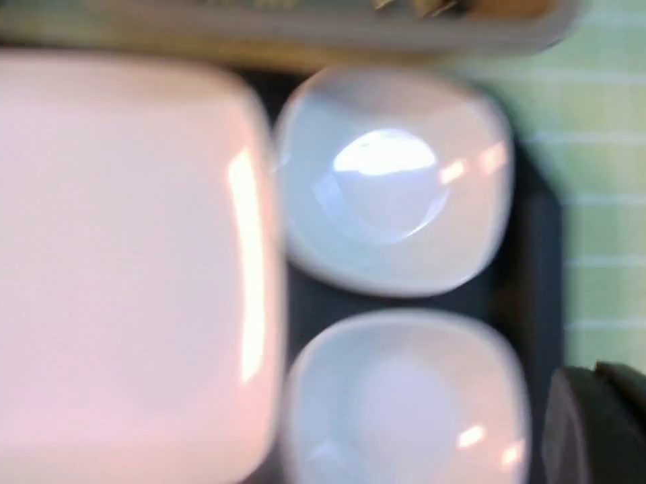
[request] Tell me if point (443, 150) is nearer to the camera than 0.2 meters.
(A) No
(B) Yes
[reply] (A) No
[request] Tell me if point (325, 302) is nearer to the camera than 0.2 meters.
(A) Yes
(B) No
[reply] (B) No
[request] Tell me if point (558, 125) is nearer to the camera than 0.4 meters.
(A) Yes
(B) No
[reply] (A) Yes
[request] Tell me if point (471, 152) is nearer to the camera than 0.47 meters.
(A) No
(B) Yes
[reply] (B) Yes
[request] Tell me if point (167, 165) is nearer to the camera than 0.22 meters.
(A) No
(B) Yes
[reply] (A) No
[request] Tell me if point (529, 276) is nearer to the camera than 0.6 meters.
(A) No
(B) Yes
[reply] (B) Yes
